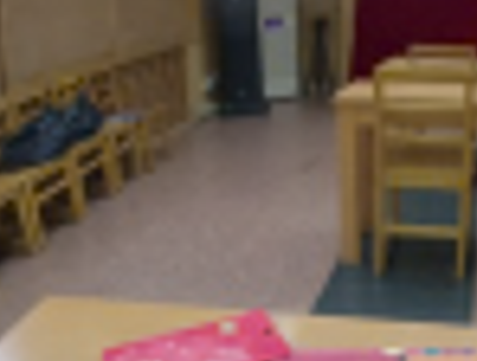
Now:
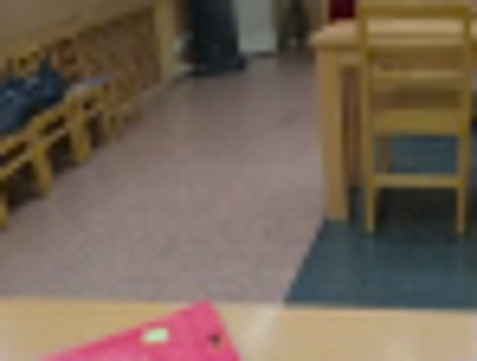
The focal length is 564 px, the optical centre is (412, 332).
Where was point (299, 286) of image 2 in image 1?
[317, 309]
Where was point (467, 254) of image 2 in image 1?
[464, 297]
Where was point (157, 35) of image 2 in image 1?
[187, 75]
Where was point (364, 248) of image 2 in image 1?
[372, 289]
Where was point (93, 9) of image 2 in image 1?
[127, 45]
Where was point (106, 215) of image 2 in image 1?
[138, 245]
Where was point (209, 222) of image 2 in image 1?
[234, 257]
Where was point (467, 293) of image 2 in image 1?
hidden
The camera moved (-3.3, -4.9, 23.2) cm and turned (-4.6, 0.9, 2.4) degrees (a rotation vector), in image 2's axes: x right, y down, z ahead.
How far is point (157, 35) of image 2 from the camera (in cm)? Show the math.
In image 1: (187, 75)
Lens distortion: too large to triangulate
Estimated depth ≈ 420.7 cm
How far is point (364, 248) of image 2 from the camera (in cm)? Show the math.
In image 1: (372, 289)
Lens distortion: small
With the camera's turn undone = (372, 289) rotated by (4.6, -0.9, -2.4) degrees = (360, 245)
Parallax in x = 360 − 364 = -4 px, too small to triangulate
Estimated depth ≈ 192.1 cm
